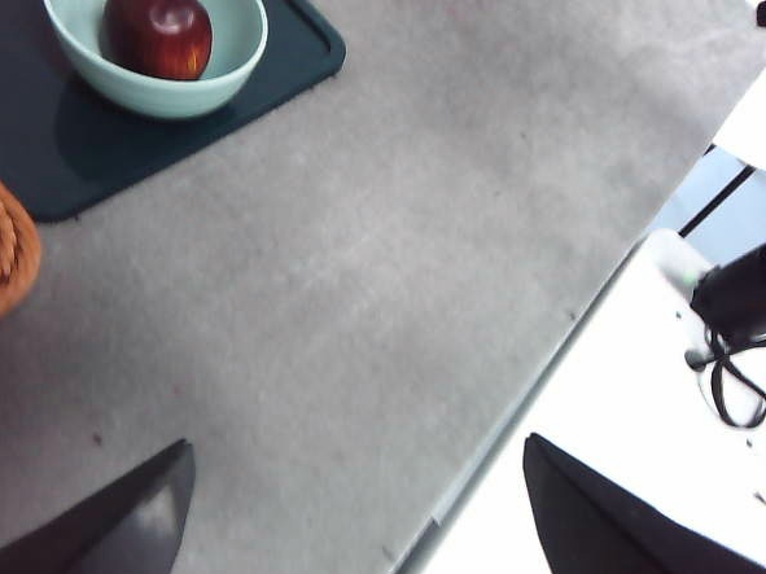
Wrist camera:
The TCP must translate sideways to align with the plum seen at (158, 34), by 113 millimetres left.
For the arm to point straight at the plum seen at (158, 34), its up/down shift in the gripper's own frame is 101 millimetres up.
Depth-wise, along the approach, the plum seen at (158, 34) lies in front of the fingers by 257 millimetres.
